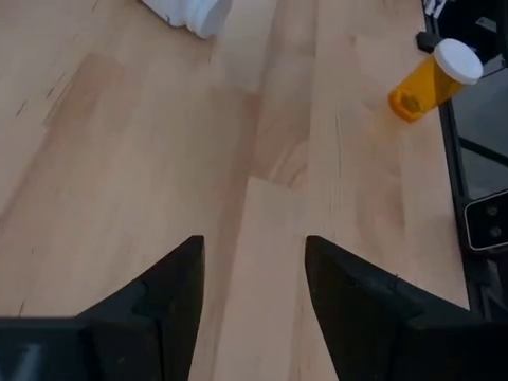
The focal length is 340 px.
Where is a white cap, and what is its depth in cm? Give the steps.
Pixel: (456, 58)
Edges: (440, 42), (478, 80)
Size in the image = sqrt((478 - 440)^2 + (80 - 42)^2) = 54 px
Real size ≈ 4.5 cm
Distance = focal length * real size / size in the image = 340 * 4.5 / 54 = 28.3 cm
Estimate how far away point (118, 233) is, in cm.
20.8
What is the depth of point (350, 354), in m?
0.077
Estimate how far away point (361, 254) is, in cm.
25.8
